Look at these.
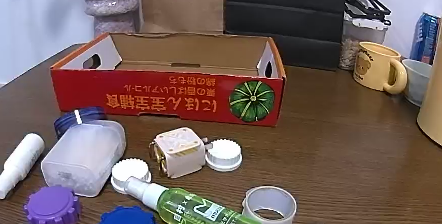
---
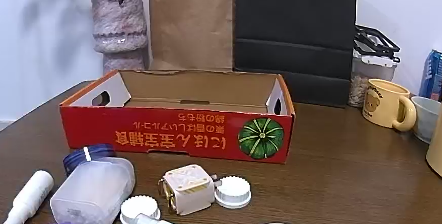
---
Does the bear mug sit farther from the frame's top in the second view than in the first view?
Yes.
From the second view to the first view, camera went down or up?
Down.
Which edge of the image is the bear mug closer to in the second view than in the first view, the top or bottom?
Bottom.
